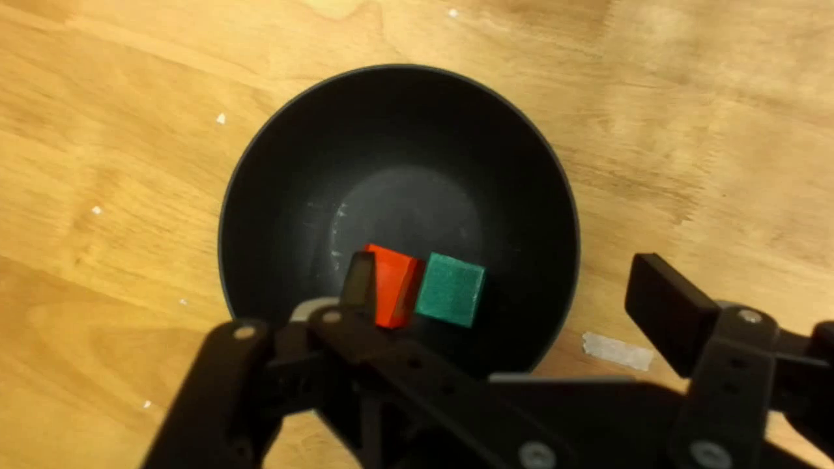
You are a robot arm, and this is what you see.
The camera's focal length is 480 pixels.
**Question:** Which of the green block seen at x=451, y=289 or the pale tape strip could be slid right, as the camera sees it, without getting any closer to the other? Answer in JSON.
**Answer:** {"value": "the pale tape strip"}

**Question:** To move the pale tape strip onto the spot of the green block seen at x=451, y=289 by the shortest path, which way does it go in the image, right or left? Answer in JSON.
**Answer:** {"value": "left"}

